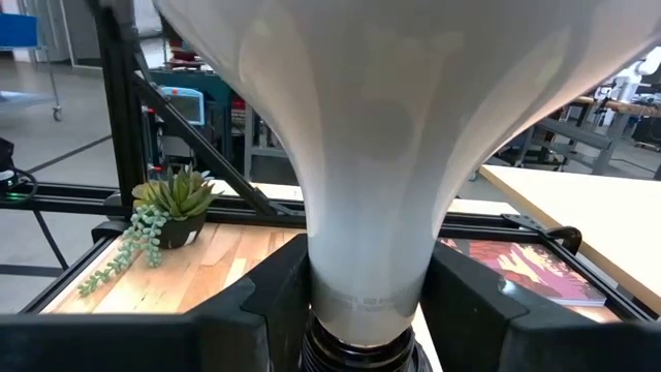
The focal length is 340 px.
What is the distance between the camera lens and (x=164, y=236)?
18.21 inches

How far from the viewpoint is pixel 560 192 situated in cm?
85.5

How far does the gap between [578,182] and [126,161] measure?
111.8cm

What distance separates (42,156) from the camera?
2.671 meters

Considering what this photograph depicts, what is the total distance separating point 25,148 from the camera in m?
2.784

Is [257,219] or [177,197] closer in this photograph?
[177,197]

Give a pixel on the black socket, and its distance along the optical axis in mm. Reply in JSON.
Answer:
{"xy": [355, 350], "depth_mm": 90}

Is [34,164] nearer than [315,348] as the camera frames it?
No

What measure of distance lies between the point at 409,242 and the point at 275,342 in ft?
0.115

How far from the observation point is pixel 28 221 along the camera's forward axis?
1.955 metres

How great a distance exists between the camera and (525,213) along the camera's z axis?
2.581 ft

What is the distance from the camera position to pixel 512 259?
54.6 centimetres

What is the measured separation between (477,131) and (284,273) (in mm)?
49

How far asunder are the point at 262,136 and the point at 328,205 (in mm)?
2607

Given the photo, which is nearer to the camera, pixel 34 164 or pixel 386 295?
pixel 386 295

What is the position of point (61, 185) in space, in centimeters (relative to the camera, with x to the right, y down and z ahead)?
(-48.9, -0.4, 59.6)

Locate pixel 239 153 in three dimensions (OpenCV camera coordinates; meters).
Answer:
(-0.706, -0.256, 2.514)

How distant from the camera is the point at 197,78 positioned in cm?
209.5
